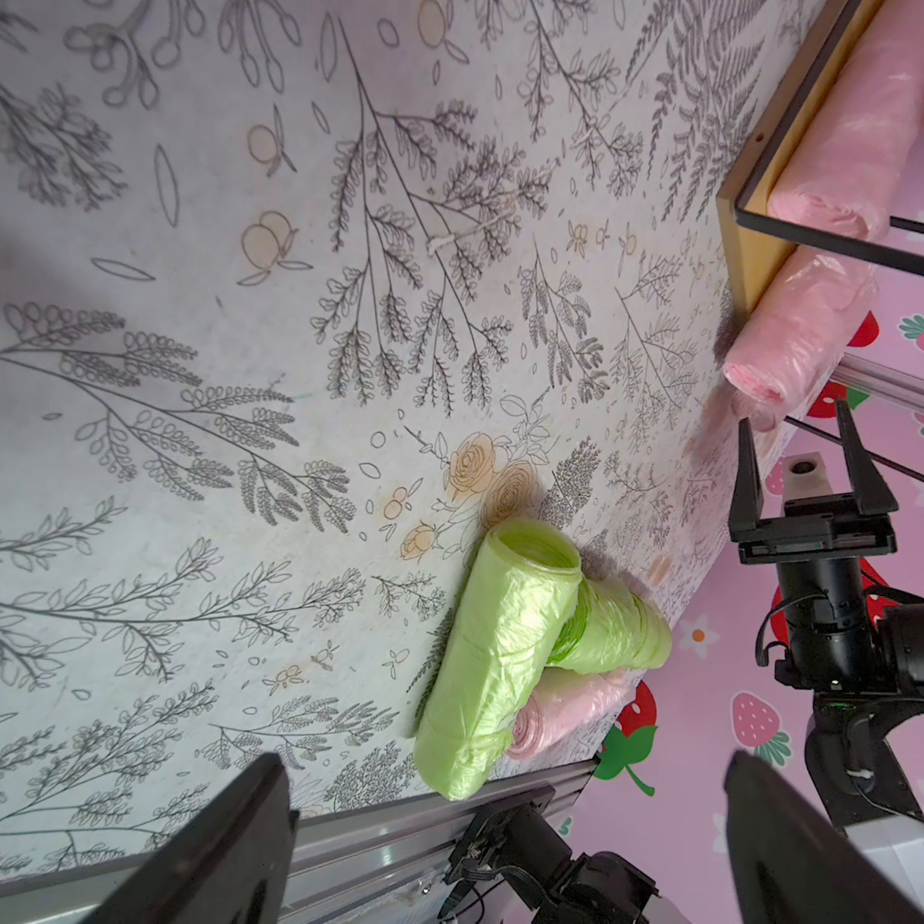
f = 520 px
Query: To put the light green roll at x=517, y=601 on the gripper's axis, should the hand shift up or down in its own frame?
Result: down
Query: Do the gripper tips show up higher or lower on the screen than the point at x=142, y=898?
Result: higher
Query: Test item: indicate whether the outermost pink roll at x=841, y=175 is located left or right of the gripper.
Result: right
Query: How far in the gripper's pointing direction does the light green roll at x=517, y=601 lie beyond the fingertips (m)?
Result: about 0.13m
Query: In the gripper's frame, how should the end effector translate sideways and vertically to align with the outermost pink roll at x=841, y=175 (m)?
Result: 0.17m right, then 0.10m up
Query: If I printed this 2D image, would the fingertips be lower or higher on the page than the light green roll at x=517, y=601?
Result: lower
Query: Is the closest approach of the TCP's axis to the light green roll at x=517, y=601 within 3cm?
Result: no
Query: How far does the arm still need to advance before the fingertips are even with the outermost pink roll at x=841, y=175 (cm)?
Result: about 26cm
